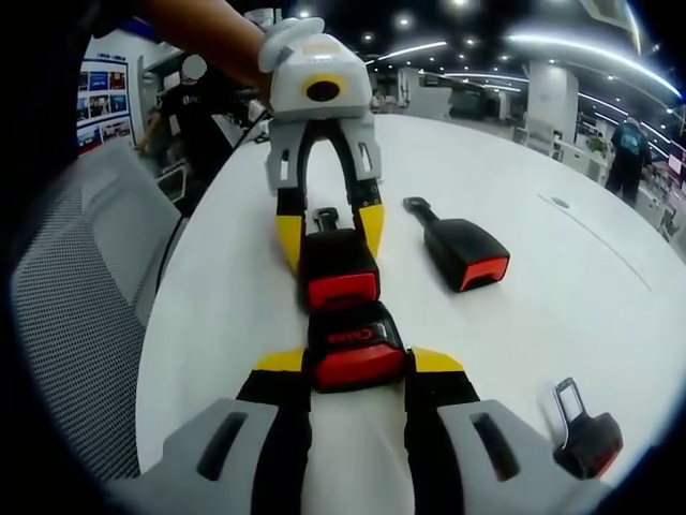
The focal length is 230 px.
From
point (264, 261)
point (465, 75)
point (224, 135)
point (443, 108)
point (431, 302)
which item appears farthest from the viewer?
point (465, 75)

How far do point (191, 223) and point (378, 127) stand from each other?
2.818 feet

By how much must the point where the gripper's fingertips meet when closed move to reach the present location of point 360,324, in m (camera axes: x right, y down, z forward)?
(0.001, -0.024, -0.008)

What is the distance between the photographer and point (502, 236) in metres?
0.215

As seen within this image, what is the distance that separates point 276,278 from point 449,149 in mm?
568

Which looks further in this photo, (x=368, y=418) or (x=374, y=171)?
(x=374, y=171)

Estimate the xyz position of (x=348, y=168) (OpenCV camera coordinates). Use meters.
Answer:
(-0.001, -0.071, 0.181)

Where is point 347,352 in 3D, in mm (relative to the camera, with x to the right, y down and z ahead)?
(-1, 48, 103)

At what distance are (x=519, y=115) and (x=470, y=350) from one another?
18.480ft

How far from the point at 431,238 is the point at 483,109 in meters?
5.925

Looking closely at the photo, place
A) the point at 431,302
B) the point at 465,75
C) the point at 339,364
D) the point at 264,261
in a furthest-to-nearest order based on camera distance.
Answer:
the point at 465,75, the point at 264,261, the point at 431,302, the point at 339,364

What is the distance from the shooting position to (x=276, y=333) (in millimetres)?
149

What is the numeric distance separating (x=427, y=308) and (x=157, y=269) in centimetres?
31.1

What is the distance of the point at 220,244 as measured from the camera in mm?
246

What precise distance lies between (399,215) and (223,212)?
266 millimetres

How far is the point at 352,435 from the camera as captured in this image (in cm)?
9.3

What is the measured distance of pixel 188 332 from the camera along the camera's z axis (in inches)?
5.81

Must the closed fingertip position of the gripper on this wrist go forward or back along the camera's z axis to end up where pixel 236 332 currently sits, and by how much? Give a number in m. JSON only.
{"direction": "forward", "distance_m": 0.024}

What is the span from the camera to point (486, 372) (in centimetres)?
11.0

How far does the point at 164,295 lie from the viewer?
0.596ft

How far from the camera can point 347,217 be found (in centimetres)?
26.6

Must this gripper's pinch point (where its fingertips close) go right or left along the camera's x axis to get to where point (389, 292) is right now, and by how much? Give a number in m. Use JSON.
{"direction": "right", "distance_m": 0.026}

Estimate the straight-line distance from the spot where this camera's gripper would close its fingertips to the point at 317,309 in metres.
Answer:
0.038

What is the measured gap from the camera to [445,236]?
0.180 m

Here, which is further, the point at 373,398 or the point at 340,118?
the point at 340,118

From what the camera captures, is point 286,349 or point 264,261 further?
point 264,261

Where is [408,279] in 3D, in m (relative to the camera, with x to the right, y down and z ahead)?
(0.048, 0.021, 0.181)
